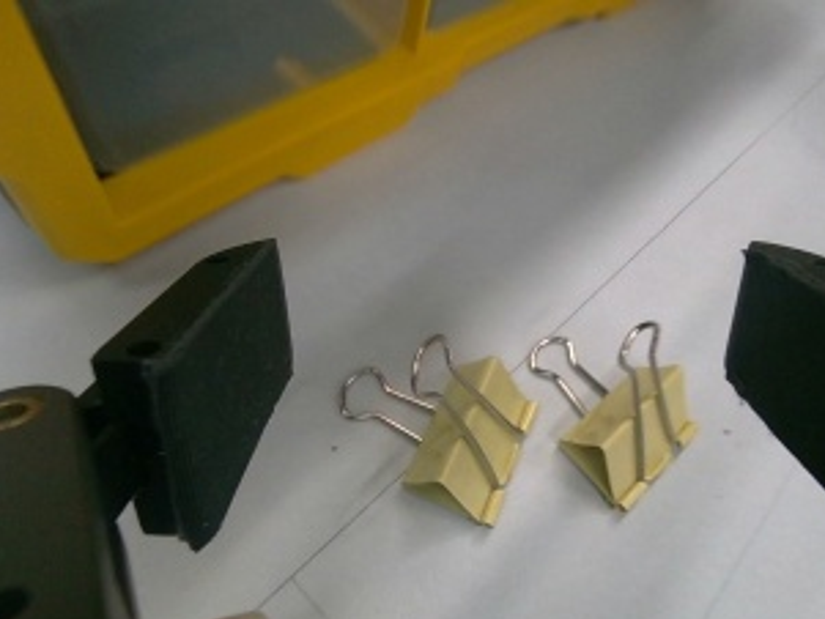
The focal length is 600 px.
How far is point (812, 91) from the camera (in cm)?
32.2
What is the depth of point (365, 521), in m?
0.163
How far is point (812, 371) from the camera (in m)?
0.087
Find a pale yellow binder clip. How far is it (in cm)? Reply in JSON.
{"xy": [631, 436], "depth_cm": 17.7}
